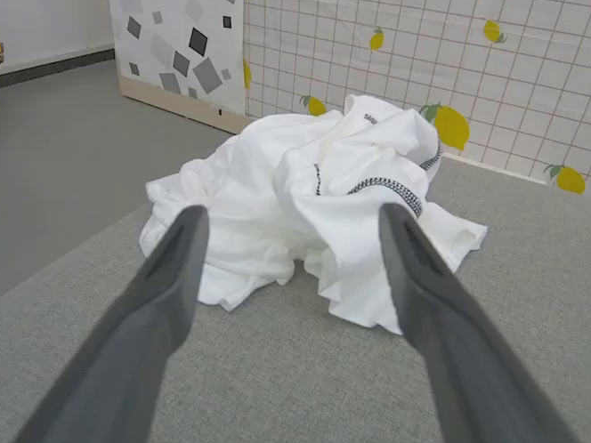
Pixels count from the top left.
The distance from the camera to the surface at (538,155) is 35 in.
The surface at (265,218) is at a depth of 12 in.
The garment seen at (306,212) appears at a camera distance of 10 in.
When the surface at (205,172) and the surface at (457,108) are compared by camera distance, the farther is the surface at (457,108).
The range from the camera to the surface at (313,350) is 10 in.
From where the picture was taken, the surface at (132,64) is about 55 in away.
